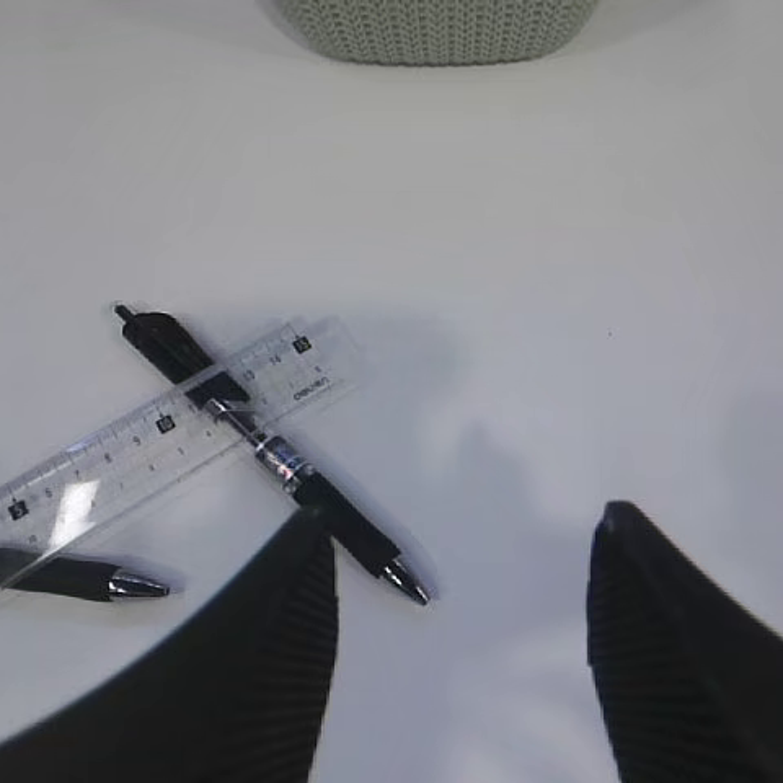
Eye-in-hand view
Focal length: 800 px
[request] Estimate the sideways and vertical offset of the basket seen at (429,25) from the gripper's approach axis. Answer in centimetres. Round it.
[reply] Go 1 centimetre to the left and 6 centimetres up.
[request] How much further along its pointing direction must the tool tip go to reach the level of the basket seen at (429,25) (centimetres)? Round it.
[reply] Something like 22 centimetres.
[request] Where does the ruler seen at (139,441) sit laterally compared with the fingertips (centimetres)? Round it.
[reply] My estimate is 10 centimetres to the left.
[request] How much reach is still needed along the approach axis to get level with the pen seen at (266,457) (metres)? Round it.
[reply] About 0.12 metres, forward only.
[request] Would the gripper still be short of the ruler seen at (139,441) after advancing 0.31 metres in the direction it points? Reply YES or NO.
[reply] NO
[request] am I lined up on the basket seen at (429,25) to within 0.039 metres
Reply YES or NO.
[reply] NO
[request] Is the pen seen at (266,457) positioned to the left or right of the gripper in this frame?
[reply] The answer is left.
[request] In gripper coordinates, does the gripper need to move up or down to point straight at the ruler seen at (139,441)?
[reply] In the end effector's frame, pointing straight at the ruler seen at (139,441) requires the gripper to move down.
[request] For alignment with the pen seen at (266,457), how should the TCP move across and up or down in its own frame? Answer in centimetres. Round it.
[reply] The sideways and vertical offset from the gripper's axis to the pen seen at (266,457) is 6 centimetres to the left and 6 centimetres down.
